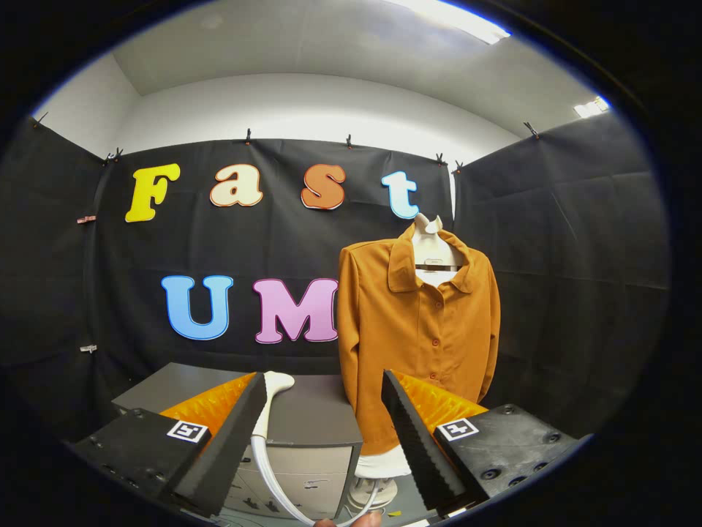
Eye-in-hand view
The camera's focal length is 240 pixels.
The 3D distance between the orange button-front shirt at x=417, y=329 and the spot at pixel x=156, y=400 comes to 620 mm.
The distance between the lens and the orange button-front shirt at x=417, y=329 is 491 mm.
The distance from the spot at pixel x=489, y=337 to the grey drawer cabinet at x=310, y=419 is 481 mm.
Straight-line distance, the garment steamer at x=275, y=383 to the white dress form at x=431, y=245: 516 mm.
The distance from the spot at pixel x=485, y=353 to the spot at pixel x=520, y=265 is 552 mm.
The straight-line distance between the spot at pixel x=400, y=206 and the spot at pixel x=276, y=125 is 780 mm.
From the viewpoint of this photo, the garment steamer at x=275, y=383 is 465 mm away.
